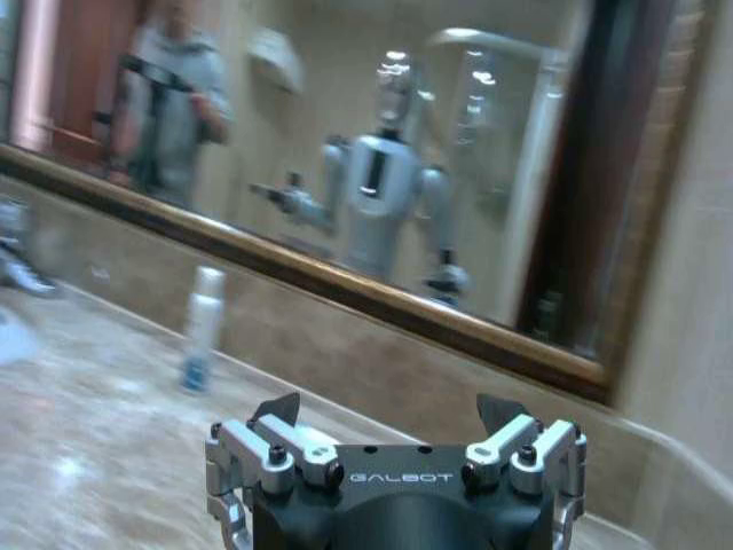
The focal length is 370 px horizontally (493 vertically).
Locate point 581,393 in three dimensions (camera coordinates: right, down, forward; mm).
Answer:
(320, 127, 564)

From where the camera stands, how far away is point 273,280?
671 millimetres

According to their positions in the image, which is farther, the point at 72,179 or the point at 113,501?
the point at 72,179

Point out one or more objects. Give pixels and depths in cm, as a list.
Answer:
- bottle [202, 327]: 53.1 cm

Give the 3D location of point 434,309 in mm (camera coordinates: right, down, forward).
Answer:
(102, 34, 589)

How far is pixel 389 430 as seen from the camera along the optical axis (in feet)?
2.06

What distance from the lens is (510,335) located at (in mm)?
567

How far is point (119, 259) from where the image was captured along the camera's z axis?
744 millimetres

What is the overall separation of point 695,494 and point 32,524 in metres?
0.76

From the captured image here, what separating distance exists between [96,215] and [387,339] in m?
0.62

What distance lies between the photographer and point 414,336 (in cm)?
61.8

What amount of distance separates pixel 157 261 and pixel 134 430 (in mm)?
351

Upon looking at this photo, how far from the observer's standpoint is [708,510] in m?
0.50

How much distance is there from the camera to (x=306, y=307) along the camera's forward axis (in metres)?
0.66

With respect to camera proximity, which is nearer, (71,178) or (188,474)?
(188,474)

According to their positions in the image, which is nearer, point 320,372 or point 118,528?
point 118,528

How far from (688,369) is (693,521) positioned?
0.16m

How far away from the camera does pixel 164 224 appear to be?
0.71 meters
